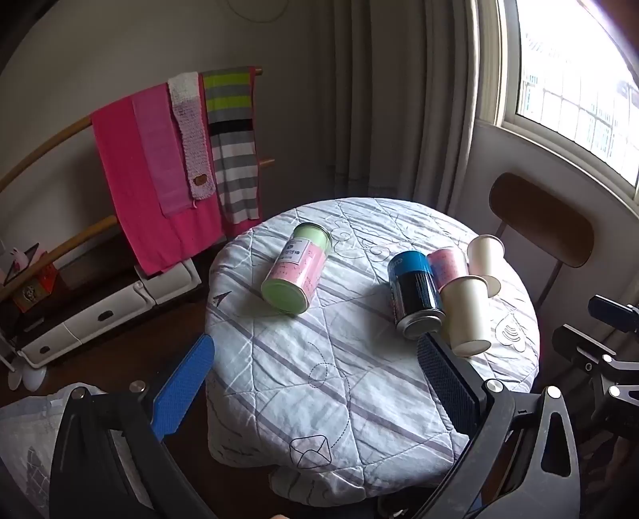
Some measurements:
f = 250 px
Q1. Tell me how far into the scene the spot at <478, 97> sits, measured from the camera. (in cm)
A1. 59.6 cm from the camera.

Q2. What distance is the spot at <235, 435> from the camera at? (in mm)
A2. The camera is 238 mm from the spot at <235, 435>.

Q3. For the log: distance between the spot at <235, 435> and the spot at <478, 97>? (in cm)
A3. About 114.0 cm apart.

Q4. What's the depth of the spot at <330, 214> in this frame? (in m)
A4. Maybe 0.522 m.

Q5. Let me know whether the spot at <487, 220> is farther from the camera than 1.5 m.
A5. nope

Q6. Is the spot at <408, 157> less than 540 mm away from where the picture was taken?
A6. nope

